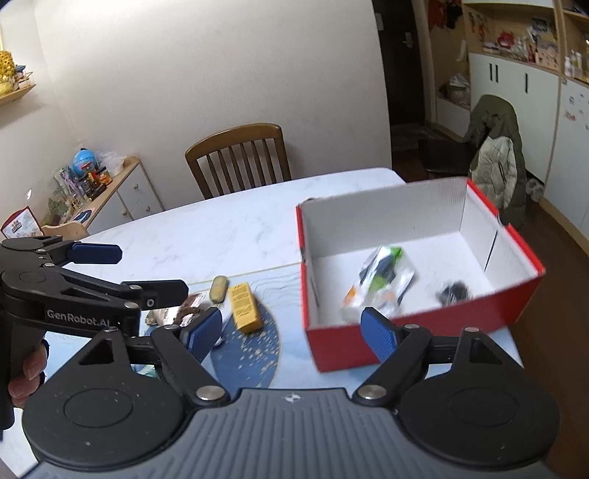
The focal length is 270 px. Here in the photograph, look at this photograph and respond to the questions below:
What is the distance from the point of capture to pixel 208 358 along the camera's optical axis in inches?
13.90

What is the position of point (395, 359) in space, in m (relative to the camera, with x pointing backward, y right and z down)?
(-0.071, 0.030, 0.032)

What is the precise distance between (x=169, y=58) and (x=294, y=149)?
0.765 metres

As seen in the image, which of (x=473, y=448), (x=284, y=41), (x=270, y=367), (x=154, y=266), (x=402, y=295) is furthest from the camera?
(x=284, y=41)

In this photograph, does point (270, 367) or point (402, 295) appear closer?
point (270, 367)

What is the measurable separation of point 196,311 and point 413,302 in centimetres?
30.5

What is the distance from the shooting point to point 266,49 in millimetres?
977

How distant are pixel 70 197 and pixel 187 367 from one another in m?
1.315

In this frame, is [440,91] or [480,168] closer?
[480,168]

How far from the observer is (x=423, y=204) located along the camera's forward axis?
1.288 feet

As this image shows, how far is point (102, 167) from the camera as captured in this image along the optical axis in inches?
42.32

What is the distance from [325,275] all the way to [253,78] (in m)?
1.039

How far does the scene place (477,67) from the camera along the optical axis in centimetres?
152.4

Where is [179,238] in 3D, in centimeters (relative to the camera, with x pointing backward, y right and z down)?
(-59.9, -25.7, -1.8)

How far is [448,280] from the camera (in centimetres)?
36.0

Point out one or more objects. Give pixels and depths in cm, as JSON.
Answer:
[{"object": "red shoebox", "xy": [344, 347], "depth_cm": 26.1}]

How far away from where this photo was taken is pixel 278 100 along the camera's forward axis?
3.732 ft

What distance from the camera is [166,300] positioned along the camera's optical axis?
6.59 inches
